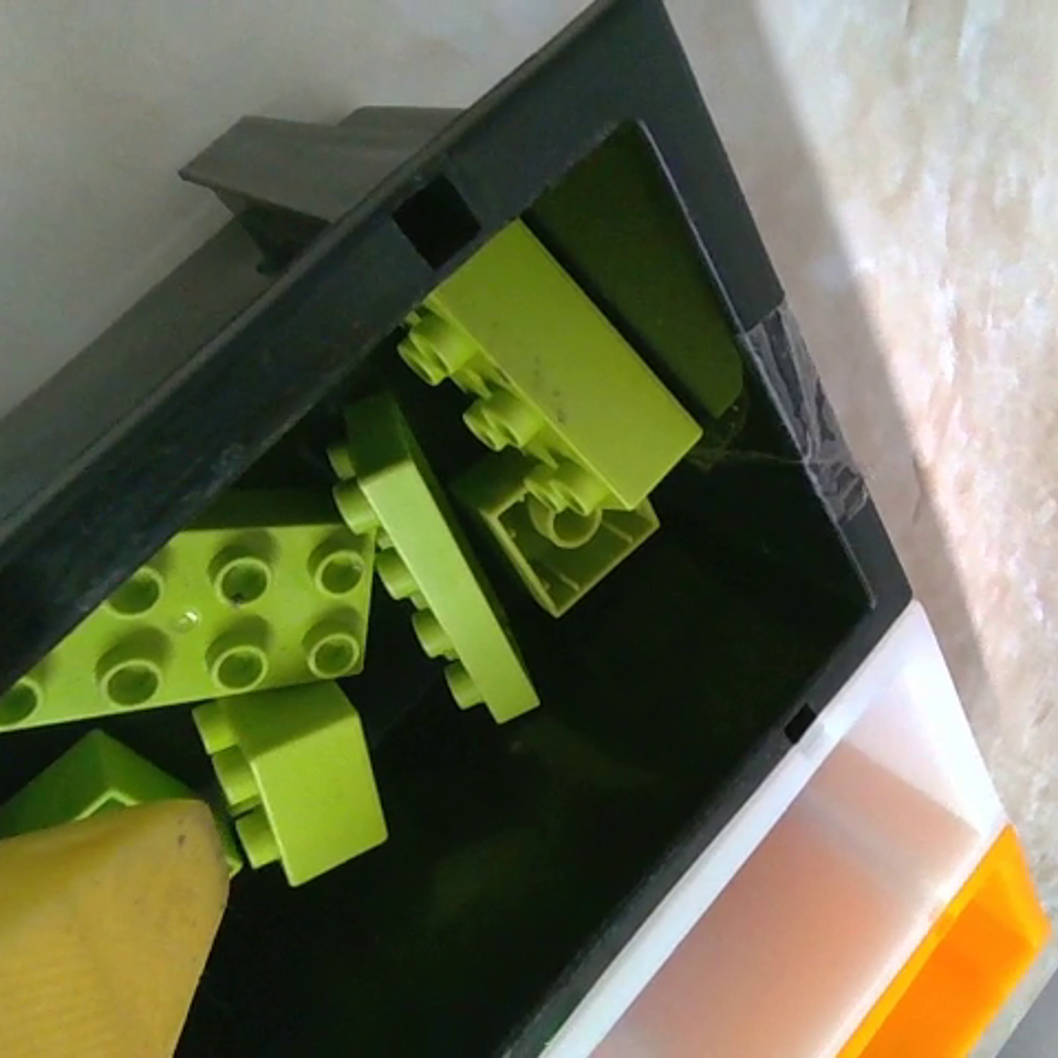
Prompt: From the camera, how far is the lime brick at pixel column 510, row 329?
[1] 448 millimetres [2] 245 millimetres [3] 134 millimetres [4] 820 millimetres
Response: 3

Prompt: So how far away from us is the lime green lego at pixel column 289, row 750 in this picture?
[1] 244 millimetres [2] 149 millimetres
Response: 2

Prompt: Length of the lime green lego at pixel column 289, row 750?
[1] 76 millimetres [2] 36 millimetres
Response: 2

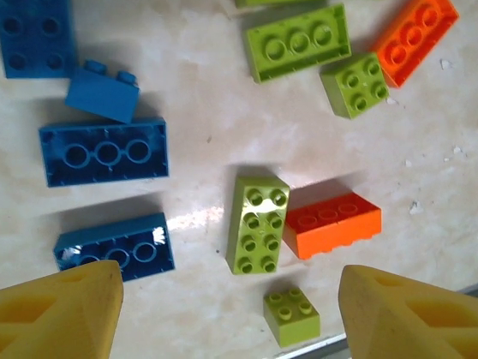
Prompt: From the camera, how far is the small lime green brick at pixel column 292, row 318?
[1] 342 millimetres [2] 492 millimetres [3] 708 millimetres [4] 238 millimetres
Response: 4

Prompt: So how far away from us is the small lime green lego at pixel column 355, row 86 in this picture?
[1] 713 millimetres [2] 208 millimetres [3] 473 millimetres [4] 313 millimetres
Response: 2

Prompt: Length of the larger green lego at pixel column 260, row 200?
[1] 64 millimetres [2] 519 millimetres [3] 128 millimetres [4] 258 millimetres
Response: 1

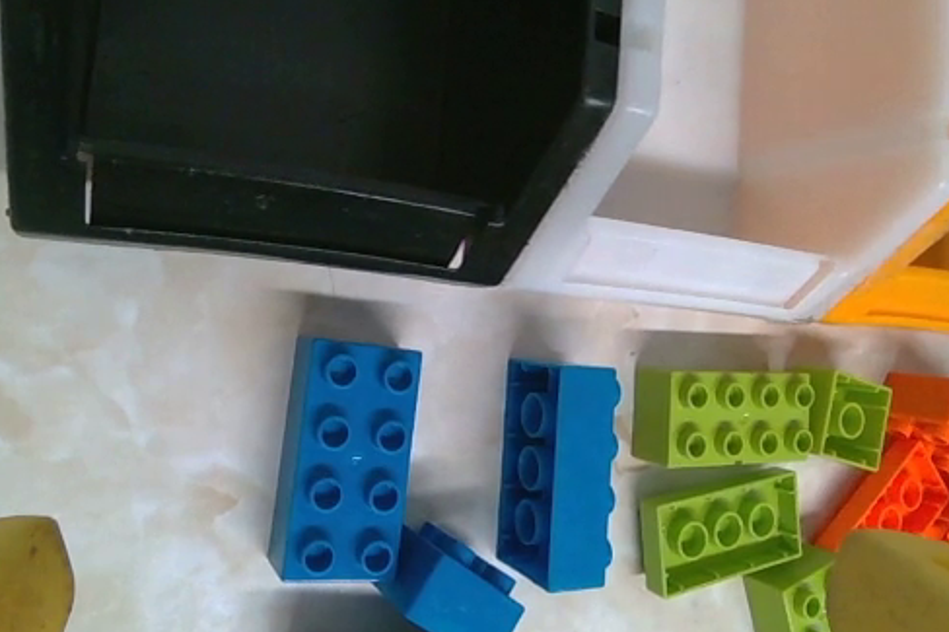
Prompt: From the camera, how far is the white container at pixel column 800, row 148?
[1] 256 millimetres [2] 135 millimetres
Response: 1

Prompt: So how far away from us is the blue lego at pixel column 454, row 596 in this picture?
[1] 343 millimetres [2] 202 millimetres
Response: 2

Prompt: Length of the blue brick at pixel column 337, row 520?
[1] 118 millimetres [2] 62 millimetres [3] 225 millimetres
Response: 2

